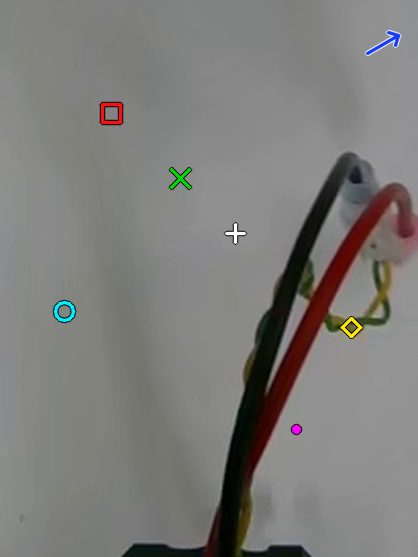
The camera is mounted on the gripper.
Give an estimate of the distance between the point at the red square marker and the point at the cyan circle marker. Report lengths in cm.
4.3 cm.
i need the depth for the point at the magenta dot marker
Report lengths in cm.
17.5 cm.
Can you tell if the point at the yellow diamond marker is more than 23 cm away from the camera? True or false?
False.
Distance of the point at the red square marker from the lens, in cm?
14.9 cm.
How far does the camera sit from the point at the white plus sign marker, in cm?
15.7 cm.
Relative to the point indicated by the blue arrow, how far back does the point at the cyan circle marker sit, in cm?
2.7 cm.
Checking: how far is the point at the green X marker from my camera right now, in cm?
15.3 cm.
